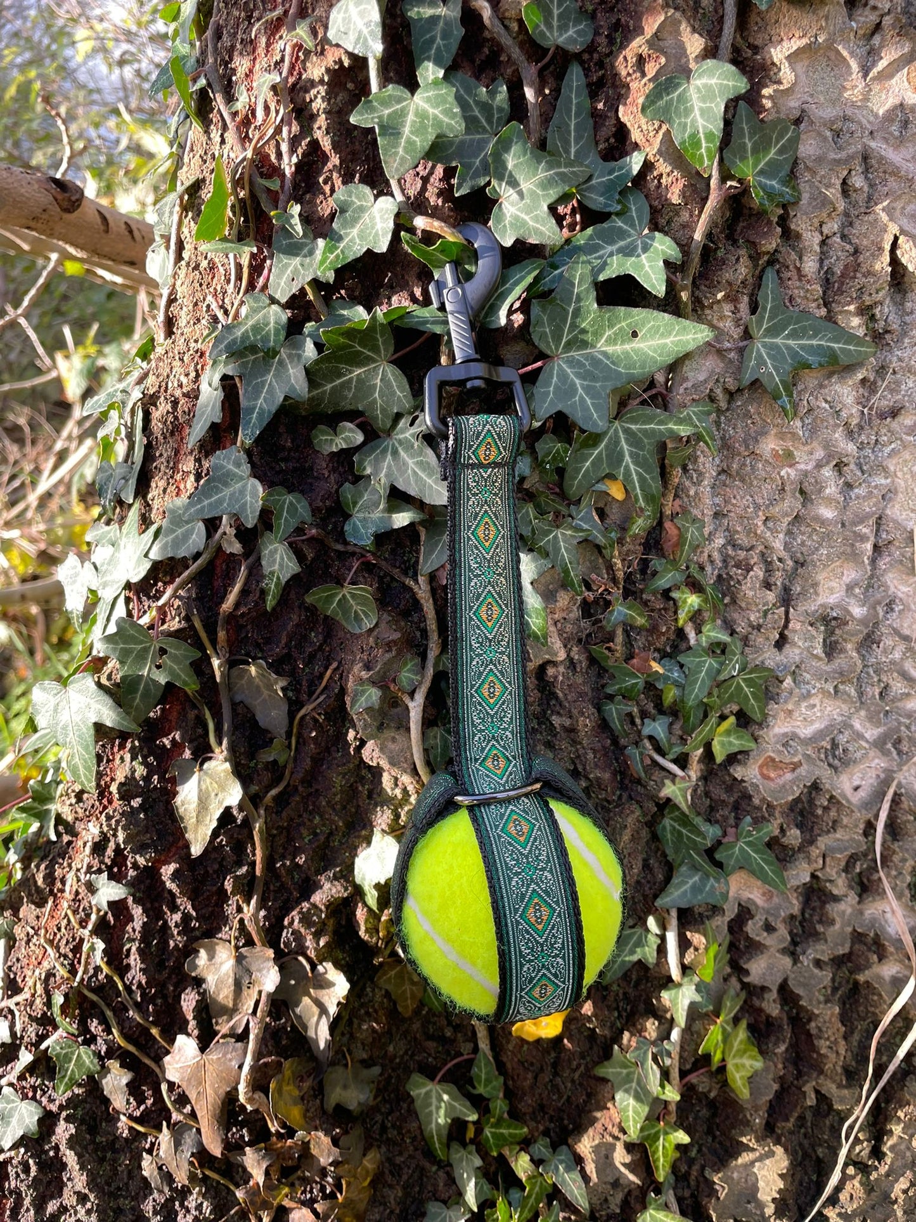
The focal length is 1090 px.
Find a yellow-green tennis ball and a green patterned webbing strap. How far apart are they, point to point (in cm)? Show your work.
Yellow-green tennis ball: at (466, 908), depth ~ 29.5 cm
Green patterned webbing strap: at (506, 732), depth ~ 32.4 cm
Gap in the image plane ~ 4.6 cm
Depth gap = 32.4 - 29.5 = 2.9 cm
Total distance = sqrt(gap in the image plane**2 + depth gap**2) = sqrt(4.6**2 + 2.9**2) = 5.4 cm
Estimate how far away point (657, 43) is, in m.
0.347
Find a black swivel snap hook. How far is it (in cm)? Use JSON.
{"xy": [463, 329], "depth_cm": 33.0}
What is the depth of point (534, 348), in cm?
35.8
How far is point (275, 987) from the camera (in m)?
0.360
